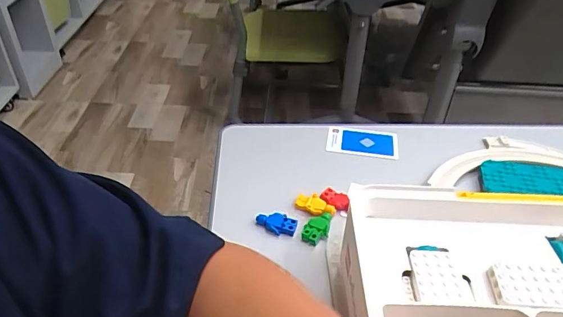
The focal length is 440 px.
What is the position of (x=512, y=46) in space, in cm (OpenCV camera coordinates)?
(54.1, -26.1, 106.8)

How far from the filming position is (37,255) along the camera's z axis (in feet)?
0.666

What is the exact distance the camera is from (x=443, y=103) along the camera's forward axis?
124.0 cm

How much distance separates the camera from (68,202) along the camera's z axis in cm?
21.9

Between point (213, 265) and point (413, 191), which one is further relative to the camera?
point (413, 191)

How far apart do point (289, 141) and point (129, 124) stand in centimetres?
133.4

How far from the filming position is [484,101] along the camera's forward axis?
4.057 ft

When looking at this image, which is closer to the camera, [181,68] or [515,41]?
[515,41]

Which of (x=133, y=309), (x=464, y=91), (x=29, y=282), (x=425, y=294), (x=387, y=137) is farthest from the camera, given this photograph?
(x=464, y=91)

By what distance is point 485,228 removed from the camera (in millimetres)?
366

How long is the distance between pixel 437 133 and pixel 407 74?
0.745 m

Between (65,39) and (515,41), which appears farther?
(65,39)

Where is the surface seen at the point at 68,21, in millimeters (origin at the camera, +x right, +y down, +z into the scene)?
(-1120, -720, 2307)

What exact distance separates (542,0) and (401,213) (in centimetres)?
83.6

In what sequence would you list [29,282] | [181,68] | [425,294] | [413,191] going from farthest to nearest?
[181,68], [413,191], [425,294], [29,282]

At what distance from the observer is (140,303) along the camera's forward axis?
0.237 m

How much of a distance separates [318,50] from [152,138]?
0.736m

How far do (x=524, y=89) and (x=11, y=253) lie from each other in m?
1.297

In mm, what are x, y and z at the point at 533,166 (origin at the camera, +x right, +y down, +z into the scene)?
(286, 9, 515)

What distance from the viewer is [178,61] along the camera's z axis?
2.148 m

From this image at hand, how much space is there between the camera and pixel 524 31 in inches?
40.64

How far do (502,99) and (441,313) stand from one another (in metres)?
1.107

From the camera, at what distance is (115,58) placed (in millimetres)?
2307
